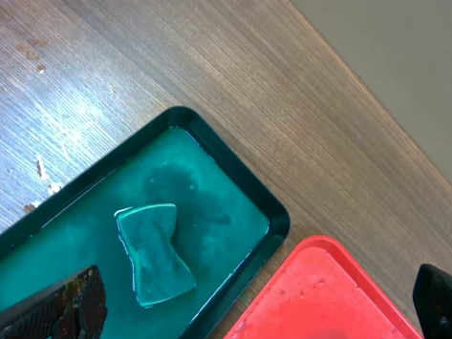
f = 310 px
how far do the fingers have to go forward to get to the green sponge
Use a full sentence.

Ignoring sideways offset, the green sponge is ahead of the fingertips along the gripper's pointing direction by 5.8 in.

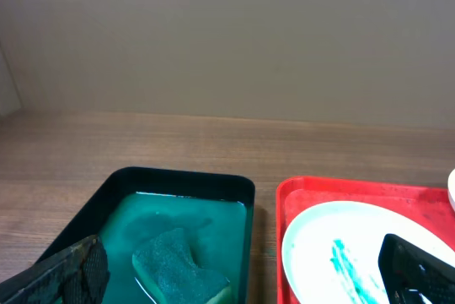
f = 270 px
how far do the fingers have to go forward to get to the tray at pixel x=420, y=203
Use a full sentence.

Ignoring sideways offset, the tray at pixel x=420, y=203 is ahead of the fingertips along the gripper's pointing direction by 9.6 in.

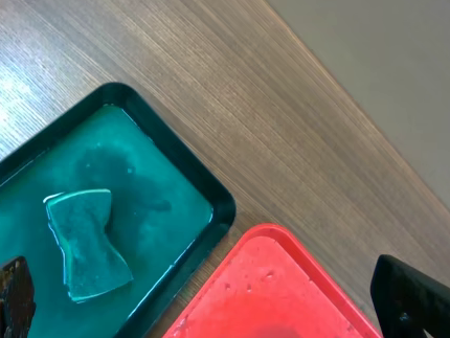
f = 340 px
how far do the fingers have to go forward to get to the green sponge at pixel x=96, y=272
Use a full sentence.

Ignoring sideways offset, the green sponge is ahead of the fingertips along the gripper's pointing direction by 5.7 in.

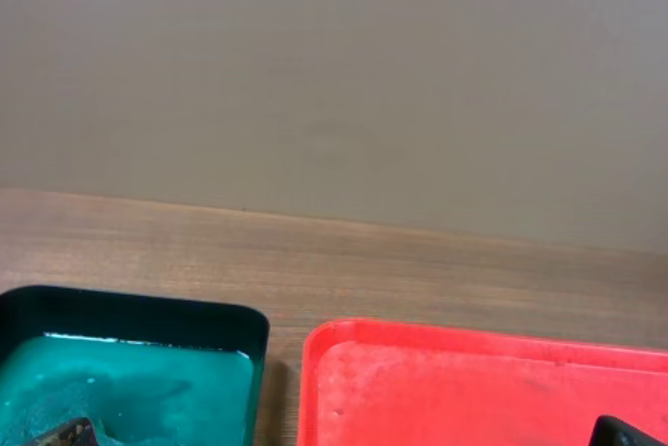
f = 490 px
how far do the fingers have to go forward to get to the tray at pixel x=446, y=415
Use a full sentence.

Ignoring sideways offset, the tray at pixel x=446, y=415 is ahead of the fingertips along the gripper's pointing direction by 7.8 in.

